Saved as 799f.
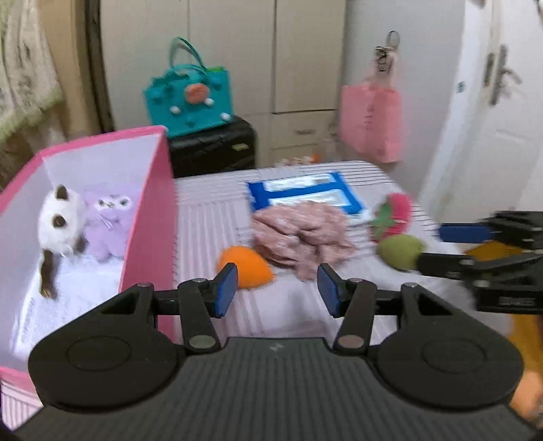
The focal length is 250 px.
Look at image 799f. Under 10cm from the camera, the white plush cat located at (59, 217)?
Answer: No
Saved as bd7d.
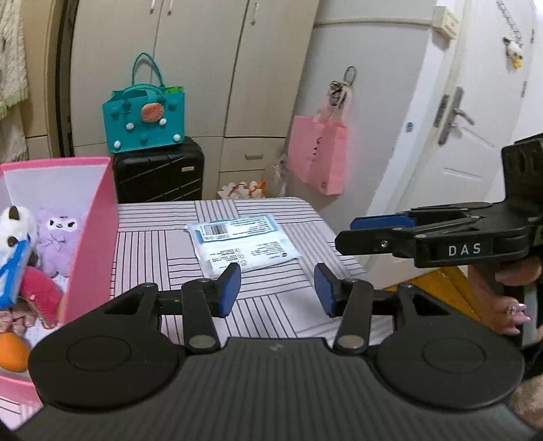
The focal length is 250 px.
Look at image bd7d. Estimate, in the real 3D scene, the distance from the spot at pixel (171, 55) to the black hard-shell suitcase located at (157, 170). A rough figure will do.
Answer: roughly 48cm
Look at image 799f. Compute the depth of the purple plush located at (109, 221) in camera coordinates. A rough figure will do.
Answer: It's 25cm away.
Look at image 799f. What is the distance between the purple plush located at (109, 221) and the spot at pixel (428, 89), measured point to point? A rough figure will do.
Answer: Straight line: 90cm.
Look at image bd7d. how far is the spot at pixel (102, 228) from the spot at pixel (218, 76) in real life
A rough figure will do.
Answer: Around 95cm.
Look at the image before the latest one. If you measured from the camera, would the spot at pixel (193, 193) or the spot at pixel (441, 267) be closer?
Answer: The spot at pixel (441, 267) is closest.
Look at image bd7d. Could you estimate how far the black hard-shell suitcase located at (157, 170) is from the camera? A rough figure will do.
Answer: It's 86cm away.
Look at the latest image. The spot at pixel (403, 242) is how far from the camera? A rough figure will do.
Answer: I'd say 15cm.
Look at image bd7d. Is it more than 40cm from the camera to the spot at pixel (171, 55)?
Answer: Yes
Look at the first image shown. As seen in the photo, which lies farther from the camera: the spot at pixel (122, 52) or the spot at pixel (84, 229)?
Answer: The spot at pixel (122, 52) sits farther back.
